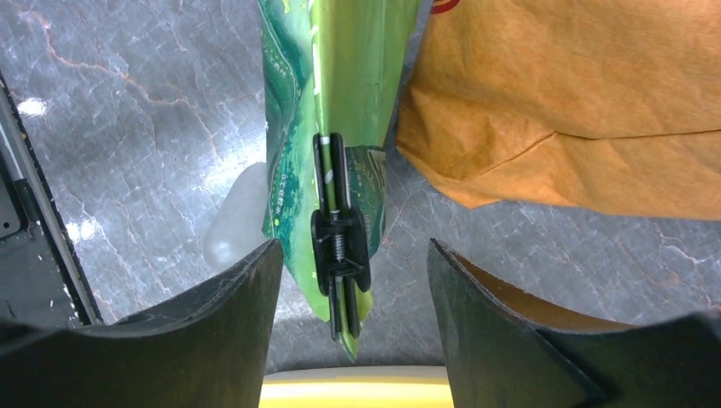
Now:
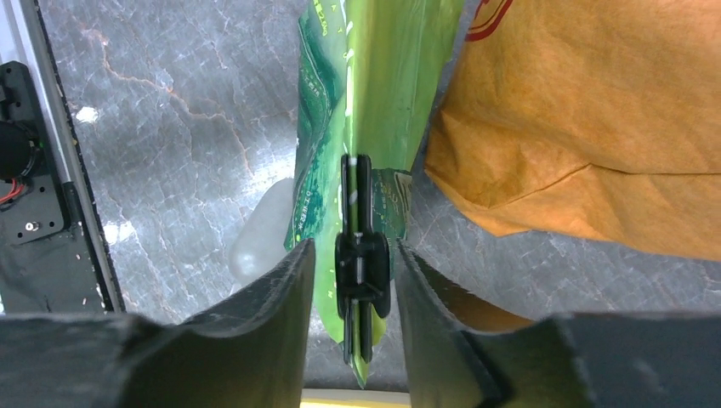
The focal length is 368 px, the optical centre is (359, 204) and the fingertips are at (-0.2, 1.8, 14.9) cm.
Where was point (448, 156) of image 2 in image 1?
[419, 132]
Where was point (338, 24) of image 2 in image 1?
[300, 0]
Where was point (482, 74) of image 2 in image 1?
[449, 46]
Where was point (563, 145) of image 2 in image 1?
[529, 115]
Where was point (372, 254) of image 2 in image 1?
[349, 230]
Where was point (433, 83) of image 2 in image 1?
[399, 58]
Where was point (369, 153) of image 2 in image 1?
[341, 131]
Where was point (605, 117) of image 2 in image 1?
[569, 85]
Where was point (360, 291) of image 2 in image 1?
[342, 268]
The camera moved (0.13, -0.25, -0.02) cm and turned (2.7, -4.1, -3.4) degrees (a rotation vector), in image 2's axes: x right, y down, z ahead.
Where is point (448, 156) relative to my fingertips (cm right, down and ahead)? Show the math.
In image 1: (419, 132)
Lens distortion: small
With the camera's turn undone = (419, 132) rotated by (-2.7, 4.1, 3.4) degrees = (450, 153)
Disparity in y = 153 - 156 = -3 px, too small to triangulate
Depth ≈ 34.0 cm
Right of the camera = (x - centre x) · depth / focal length = (448 - 359) · 34.0 / 368 = 8.2 cm
Down from the camera = (y - centre y) · depth / focal length = (156 - 204) · 34.0 / 368 = -4.4 cm
Offset = (right, down, depth) - fingertips = (8.2, -4.4, 34.0) - (-0.2, 1.8, 14.9) = (8.4, -6.2, 19.1) cm
Would the fingertips close on that exact spot? no
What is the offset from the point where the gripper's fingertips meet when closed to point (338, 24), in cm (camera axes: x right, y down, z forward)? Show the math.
In image 1: (300, 0)
Lens distortion: small
With the camera's turn undone = (300, 0) rotated by (-2.7, 4.1, 3.4) degrees = (339, 21)
Disparity in y = 21 - 24 = -3 px, too small to triangulate
Depth ≈ 20.0 cm
Right of the camera = (x - centre x) · depth / focal length = (338 - 359) · 20.0 / 368 = -1.1 cm
Down from the camera = (y - centre y) · depth / focal length = (24 - 204) · 20.0 / 368 = -9.8 cm
Offset = (right, down, depth) - fingertips = (-1.1, -9.8, 20.0) - (-0.2, 1.8, 14.9) = (-0.9, -11.6, 5.1) cm
Would the fingertips close on that exact spot? no
